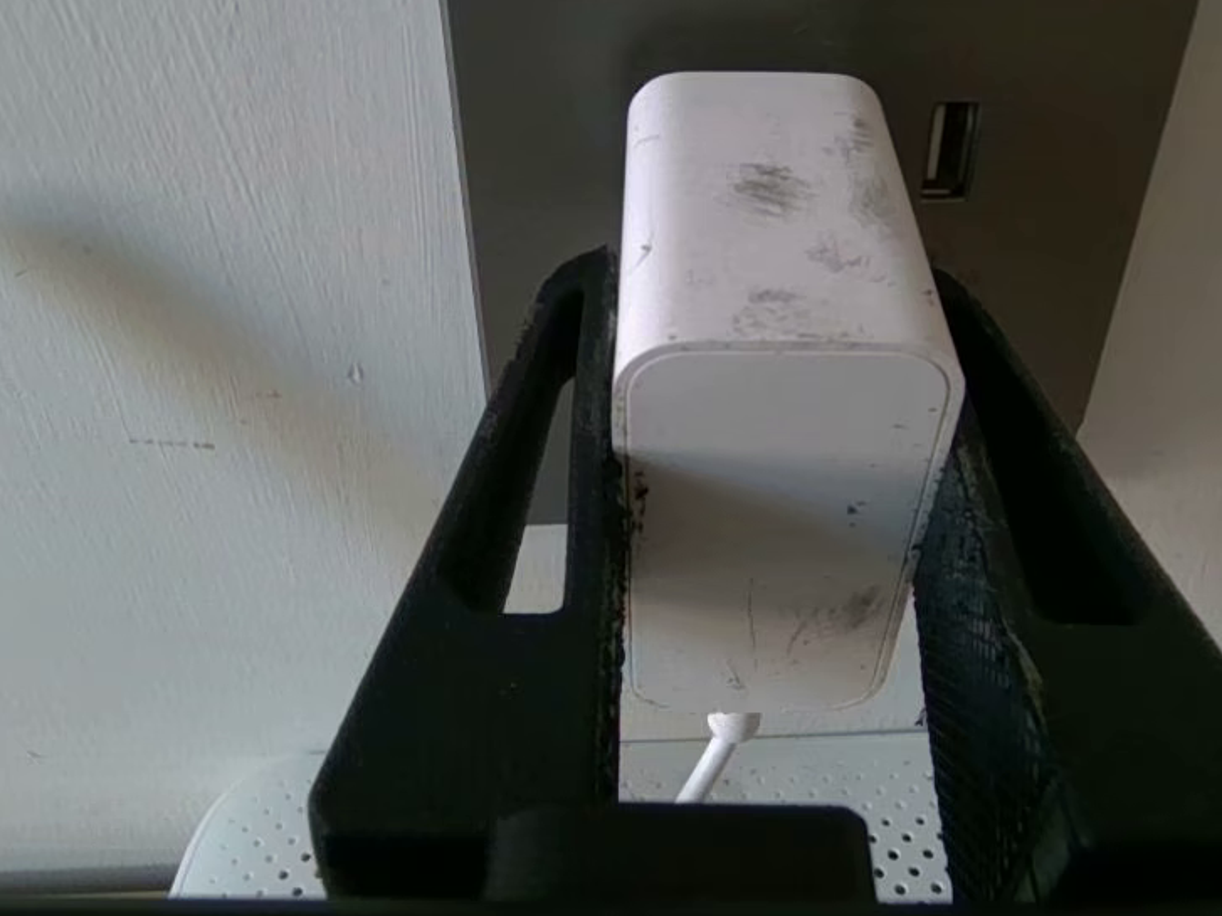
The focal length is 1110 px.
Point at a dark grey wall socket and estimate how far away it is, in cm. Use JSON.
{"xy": [1046, 86], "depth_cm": 13.0}
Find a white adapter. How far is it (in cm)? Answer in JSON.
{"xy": [780, 392], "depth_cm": 9.4}
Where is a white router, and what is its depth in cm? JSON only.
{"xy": [258, 846], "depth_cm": 18.9}
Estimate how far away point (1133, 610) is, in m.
0.080
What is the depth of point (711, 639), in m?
0.112
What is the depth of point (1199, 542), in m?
0.180
